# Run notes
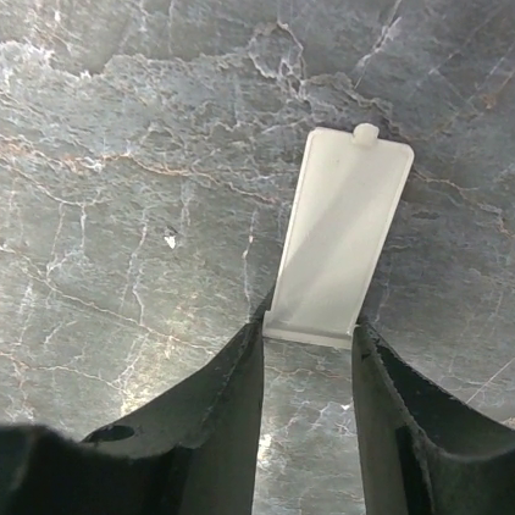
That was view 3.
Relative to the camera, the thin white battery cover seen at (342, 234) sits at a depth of 13.1 centimeters.
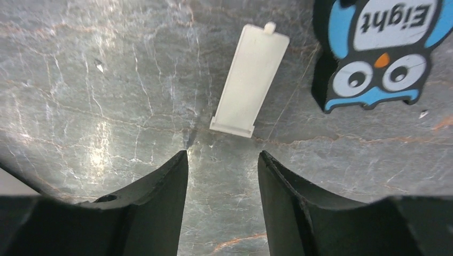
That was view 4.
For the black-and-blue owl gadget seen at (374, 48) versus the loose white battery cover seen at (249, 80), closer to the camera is the black-and-blue owl gadget.
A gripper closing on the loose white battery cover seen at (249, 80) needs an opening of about 2.4 centimeters.
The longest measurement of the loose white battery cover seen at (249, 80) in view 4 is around 6.8 centimeters.
